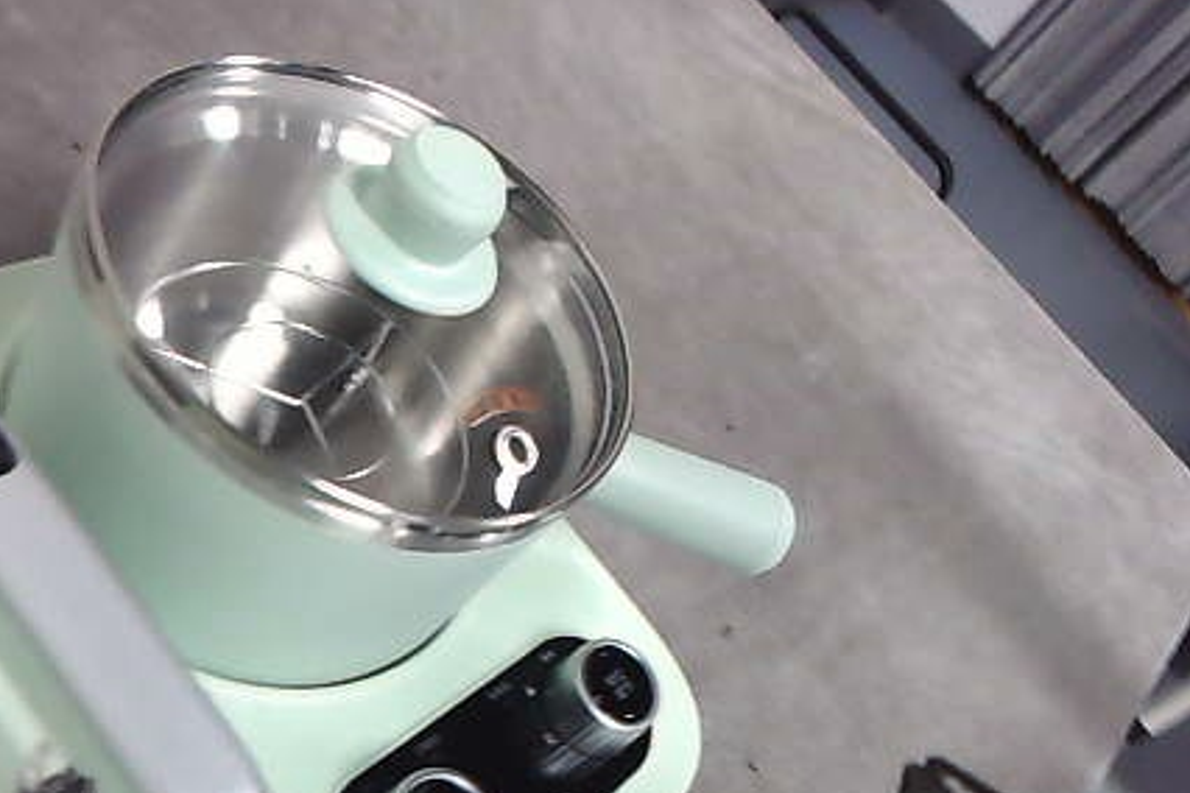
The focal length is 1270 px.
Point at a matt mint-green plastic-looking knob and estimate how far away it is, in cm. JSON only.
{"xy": [414, 221], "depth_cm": 30.6}
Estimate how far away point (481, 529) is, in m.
0.31
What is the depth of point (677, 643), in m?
0.53
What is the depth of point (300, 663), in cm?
34.7
